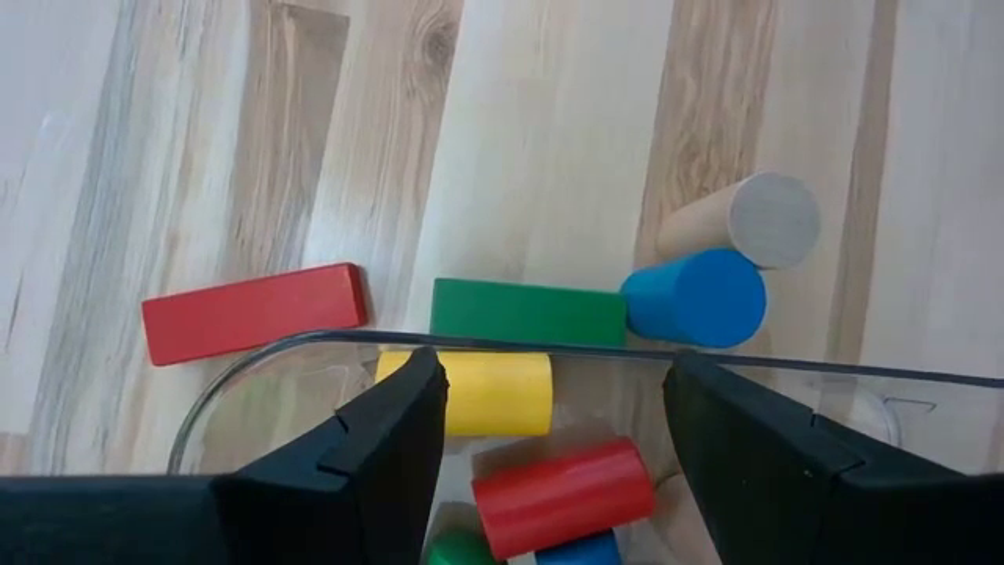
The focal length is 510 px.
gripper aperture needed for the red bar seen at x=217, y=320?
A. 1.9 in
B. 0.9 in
B. 0.9 in
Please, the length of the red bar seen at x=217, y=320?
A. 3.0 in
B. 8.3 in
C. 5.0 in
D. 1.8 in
A. 3.0 in
